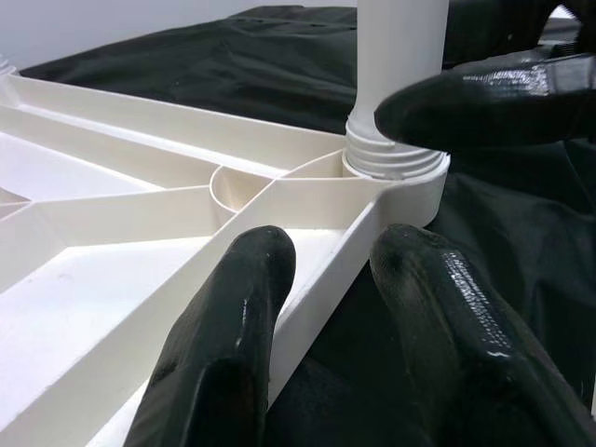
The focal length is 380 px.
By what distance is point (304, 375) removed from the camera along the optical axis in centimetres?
13.6

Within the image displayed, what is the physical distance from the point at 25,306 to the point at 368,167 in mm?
173

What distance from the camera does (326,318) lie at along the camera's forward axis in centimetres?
14.9

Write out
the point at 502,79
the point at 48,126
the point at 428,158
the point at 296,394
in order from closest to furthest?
the point at 502,79, the point at 296,394, the point at 428,158, the point at 48,126

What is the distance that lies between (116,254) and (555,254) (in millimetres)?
217

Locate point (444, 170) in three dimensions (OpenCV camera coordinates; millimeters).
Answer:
(68, -25, 181)

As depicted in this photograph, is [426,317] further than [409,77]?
No

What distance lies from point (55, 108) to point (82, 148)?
0.110 m

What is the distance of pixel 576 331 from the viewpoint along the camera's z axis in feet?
0.503

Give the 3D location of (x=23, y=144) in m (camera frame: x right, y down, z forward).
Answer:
(-0.239, -0.066, 0.322)

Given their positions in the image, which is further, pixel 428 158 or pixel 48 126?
pixel 48 126

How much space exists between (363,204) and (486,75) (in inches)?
3.54

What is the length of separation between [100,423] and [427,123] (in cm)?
14.0

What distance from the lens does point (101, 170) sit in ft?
0.887

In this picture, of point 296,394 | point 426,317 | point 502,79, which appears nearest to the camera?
point 426,317

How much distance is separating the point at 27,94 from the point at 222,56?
0.666 feet

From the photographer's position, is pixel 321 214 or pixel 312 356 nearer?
pixel 312 356

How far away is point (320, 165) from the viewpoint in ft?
0.650

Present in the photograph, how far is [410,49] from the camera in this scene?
146 mm

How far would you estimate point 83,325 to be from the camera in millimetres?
161

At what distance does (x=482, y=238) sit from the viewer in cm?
18.4

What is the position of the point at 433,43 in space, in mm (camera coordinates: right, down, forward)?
(51, -69, 146)

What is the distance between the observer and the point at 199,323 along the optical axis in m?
0.061
